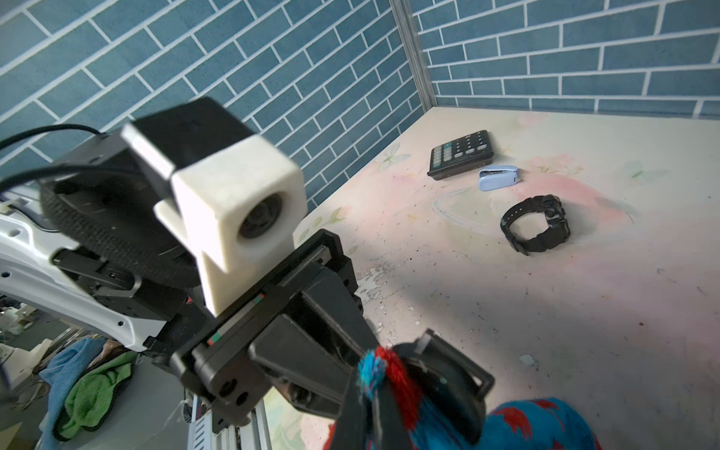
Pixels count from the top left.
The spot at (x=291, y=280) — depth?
Roughly 13.0 centimeters.
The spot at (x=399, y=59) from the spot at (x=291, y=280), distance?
Looks like 78.8 centimeters.
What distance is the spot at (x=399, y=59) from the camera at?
73.0 centimeters, roughly.
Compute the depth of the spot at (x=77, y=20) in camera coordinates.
It's about 42.5 centimeters away.
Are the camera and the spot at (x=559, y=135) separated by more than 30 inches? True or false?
False.
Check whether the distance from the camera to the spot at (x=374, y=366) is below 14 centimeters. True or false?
True.
